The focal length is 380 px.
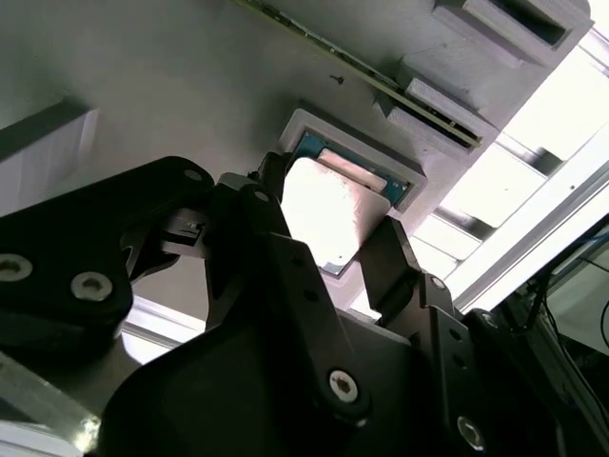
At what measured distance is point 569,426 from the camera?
0.272ft

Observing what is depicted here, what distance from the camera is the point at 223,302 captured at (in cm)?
10.0

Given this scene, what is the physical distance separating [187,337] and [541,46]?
22.2 centimetres

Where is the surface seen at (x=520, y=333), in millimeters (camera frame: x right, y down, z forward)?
(523, 261, 900)

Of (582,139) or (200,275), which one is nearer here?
(582,139)

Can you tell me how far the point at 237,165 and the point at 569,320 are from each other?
4.473ft

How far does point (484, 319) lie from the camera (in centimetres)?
11.1

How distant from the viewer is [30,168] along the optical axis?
0.122 m

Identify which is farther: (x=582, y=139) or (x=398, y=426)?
(x=582, y=139)

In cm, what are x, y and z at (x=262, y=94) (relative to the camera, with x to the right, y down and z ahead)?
(-1.5, -4.9, 14.1)

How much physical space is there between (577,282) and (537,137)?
46.31 inches

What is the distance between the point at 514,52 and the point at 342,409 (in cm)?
12.2

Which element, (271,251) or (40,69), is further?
(40,69)

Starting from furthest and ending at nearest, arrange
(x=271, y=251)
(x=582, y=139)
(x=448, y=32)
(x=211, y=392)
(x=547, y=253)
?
(x=547, y=253) > (x=582, y=139) > (x=448, y=32) > (x=271, y=251) > (x=211, y=392)

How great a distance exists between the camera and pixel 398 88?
0.119m

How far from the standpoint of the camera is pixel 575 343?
4.401 feet

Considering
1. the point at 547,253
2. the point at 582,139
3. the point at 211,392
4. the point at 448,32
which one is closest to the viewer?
the point at 211,392

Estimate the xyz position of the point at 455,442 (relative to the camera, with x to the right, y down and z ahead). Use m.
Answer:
(0.026, 0.037, 0.064)

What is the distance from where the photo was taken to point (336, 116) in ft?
0.473

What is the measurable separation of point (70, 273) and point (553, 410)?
105 millimetres

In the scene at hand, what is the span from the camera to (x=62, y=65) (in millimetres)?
138

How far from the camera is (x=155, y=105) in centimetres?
14.5
